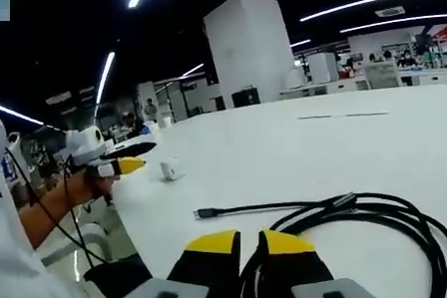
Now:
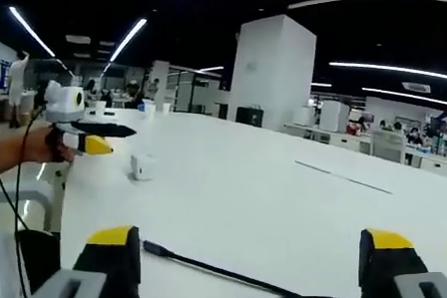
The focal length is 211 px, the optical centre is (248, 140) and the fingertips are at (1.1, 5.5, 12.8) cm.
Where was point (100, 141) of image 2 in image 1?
[131, 159]
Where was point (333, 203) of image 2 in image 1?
[339, 137]
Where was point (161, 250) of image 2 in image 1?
[212, 211]
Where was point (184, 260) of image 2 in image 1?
[231, 210]
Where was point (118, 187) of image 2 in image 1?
[160, 193]
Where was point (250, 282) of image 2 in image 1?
[281, 206]
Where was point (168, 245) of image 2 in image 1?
[216, 208]
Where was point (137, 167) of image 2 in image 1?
[168, 170]
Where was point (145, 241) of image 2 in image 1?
[198, 210]
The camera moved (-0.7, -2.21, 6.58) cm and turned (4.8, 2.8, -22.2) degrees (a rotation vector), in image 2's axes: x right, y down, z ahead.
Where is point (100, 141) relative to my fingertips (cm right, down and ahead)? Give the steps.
In image 1: (131, 159)
Lens distortion: too large to triangulate
Depth by eye ≈ 24.5 cm
Right of the camera ≈ -21.0 cm
Down from the camera ≈ 0.0 cm
Offset = (right, down, depth) - fingertips = (-21.0, 0.0, 24.5) - (1.1, 5.5, 12.8) = (-22.1, -5.5, 11.7) cm
Between the fingers? no
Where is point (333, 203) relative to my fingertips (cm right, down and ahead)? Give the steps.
In image 1: (339, 137)
Lens distortion: too large to triangulate
Depth by eye ≈ 34.2 cm
Right of the camera ≈ 15.1 cm
Down from the camera ≈ 11.2 cm
Offset = (right, down, depth) - fingertips = (15.1, 11.2, 34.2) - (1.1, 5.5, 12.8) = (14.0, 5.7, 21.4) cm
Between the fingers? no
